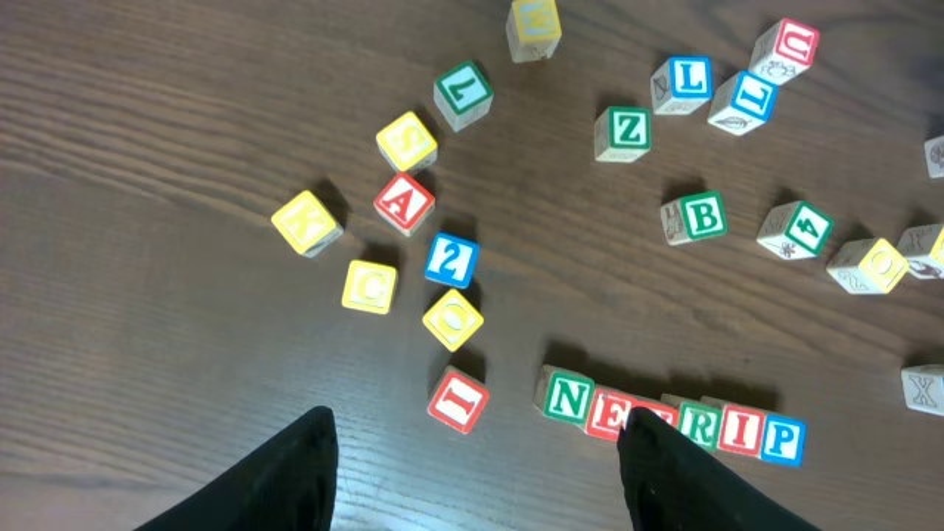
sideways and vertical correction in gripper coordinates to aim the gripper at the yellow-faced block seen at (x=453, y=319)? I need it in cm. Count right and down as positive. (-1.4, 9.3)
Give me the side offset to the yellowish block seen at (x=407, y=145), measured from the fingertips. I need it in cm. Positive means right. -4.4
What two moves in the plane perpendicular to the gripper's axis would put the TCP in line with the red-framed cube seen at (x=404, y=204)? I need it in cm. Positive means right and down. (-4.5, 2.8)
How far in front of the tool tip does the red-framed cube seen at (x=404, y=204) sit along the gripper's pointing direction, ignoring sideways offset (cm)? 22.4
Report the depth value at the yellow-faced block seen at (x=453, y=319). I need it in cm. 30.7
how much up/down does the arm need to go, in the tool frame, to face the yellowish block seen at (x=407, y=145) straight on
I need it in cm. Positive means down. -0.5
